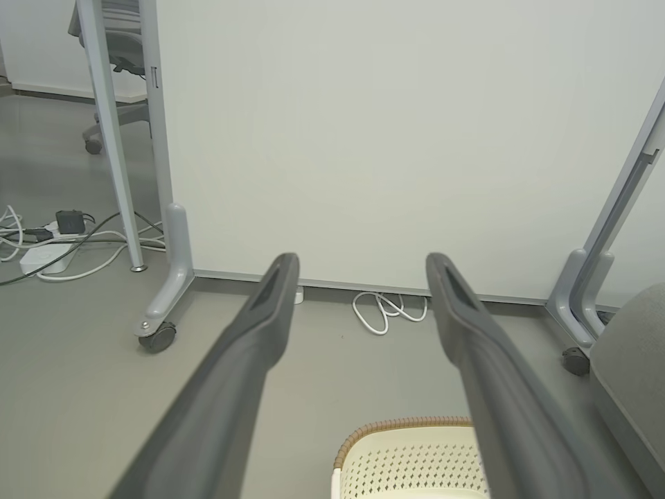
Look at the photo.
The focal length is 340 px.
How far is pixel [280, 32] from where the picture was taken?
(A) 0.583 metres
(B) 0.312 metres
(A)
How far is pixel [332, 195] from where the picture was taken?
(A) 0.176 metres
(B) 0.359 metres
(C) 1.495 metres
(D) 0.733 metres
(D)
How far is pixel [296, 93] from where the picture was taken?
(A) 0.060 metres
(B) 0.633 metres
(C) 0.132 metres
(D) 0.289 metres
(B)
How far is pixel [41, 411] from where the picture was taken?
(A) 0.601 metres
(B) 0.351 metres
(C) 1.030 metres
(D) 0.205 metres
(A)
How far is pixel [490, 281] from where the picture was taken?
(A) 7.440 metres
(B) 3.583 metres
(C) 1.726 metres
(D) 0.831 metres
(D)
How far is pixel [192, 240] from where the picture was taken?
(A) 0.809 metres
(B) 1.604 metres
(A)
